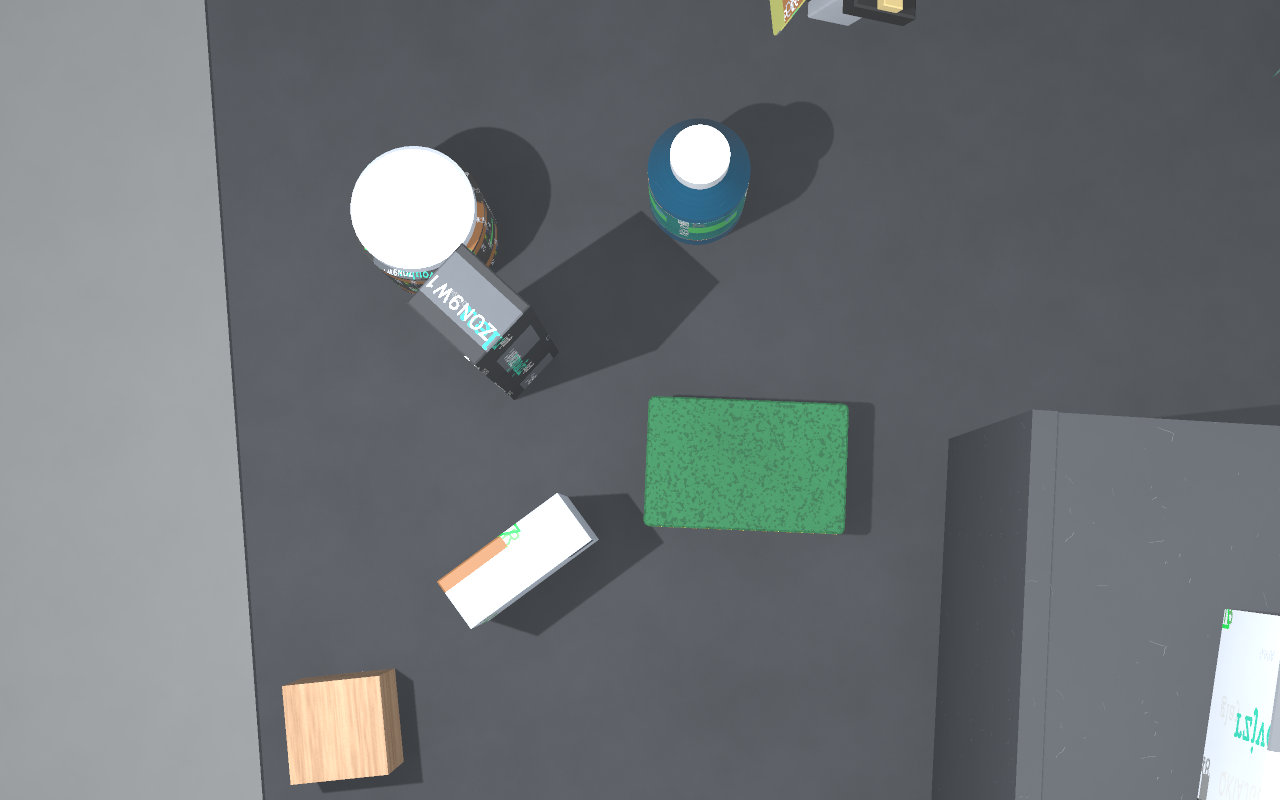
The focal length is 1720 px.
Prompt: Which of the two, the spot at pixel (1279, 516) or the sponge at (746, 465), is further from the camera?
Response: sponge at (746, 465)

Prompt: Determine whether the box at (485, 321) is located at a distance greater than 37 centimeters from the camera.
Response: yep

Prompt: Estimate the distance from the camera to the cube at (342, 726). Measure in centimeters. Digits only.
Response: 89.1

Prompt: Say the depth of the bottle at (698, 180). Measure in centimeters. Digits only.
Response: 84.9

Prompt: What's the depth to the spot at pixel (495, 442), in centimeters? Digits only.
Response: 95.2

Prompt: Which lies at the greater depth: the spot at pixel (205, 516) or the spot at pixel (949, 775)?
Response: spot at pixel (205, 516)

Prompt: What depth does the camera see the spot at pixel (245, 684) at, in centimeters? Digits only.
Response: 154.5

